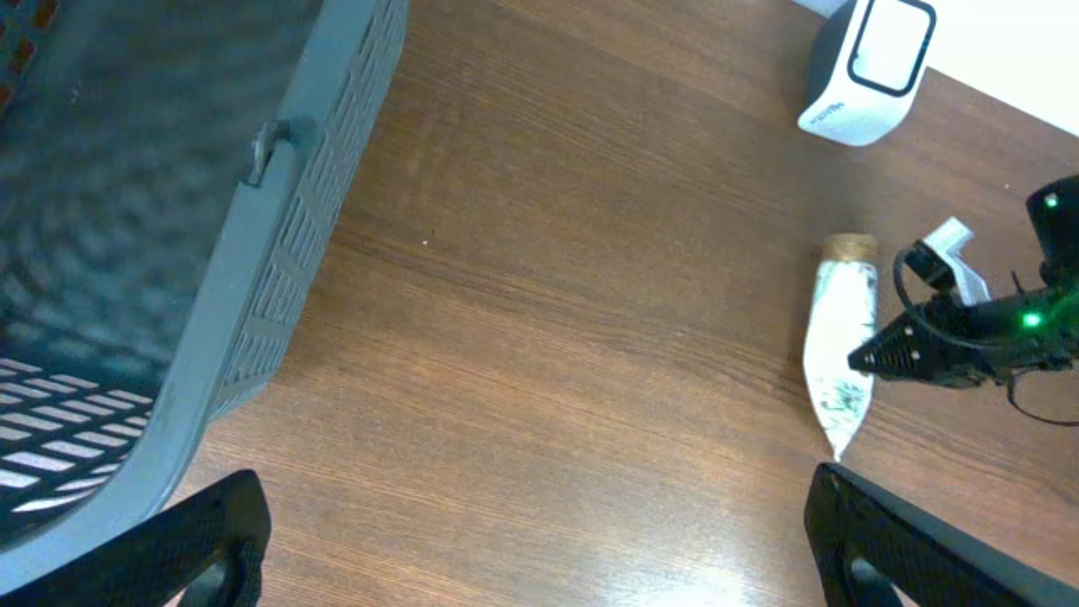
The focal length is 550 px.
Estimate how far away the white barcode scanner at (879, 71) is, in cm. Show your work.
True span ≈ 10.4 cm
Endpoints: (811, 54), (919, 81)
Span in pixels = √((919 - 811)² + (81 - 54)²) = 111 px
Distance from the camera = focal length × true span / span in pixels = 550 × 10.4 / 111 = 51.5 cm
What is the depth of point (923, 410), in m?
0.561
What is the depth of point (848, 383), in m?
0.503
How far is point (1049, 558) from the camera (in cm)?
56.9
